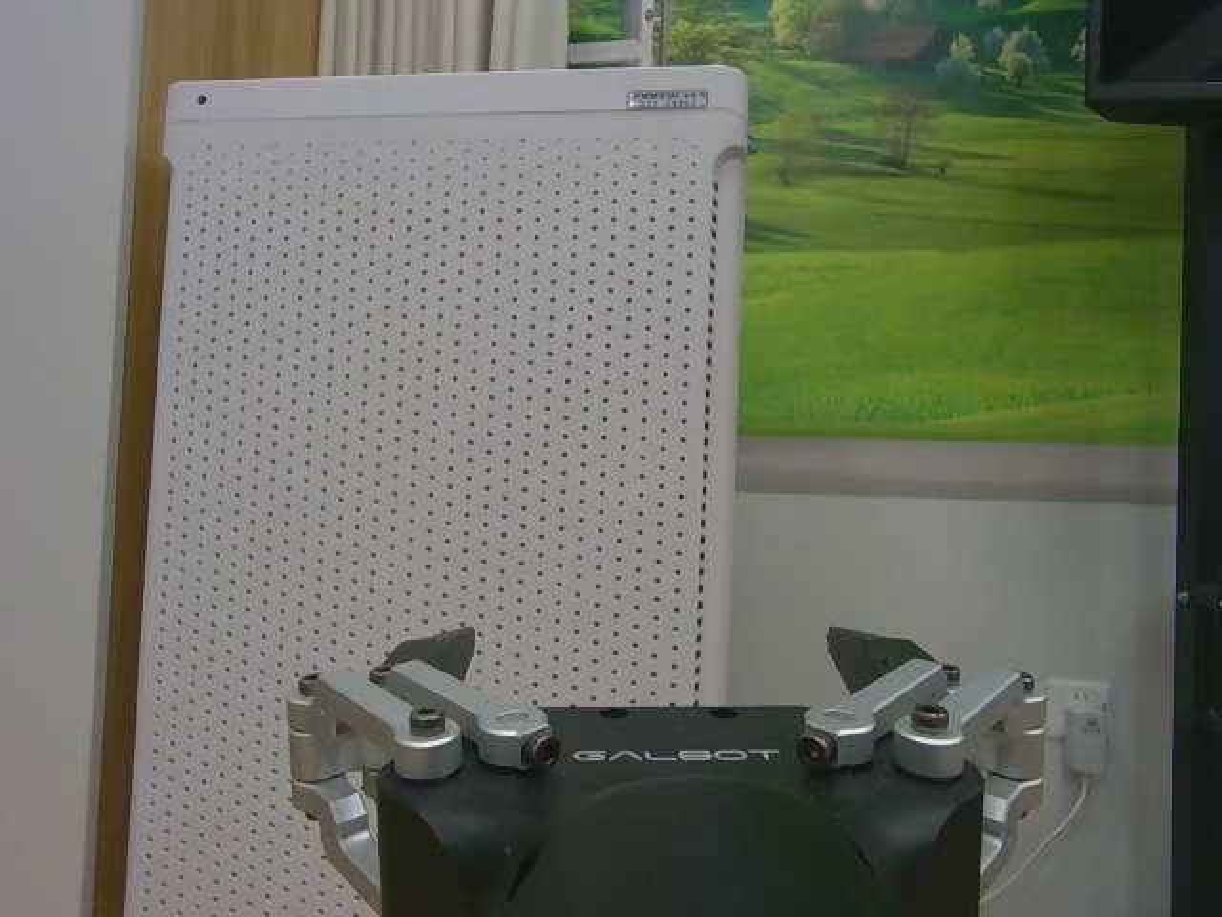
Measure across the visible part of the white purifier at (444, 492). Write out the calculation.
Real span ~ 54.6 cm
Endpoints: (151, 482), (731, 502)
Span in pixels = sqrt((731 - 151)**2 + (502 - 482)**2) = 580 px
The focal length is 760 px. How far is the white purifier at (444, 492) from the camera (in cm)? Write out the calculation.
Distance = focal length * real span / span in pixels = 760 * 54.6 / 580 = 71.5 cm
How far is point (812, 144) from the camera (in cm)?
115.8
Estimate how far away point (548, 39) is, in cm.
110.2
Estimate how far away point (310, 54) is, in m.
1.082
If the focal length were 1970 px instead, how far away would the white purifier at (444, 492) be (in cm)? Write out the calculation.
Distance = focal length * real span / span in pixels = 1970 * 54.6 / 580 = 185.5 cm
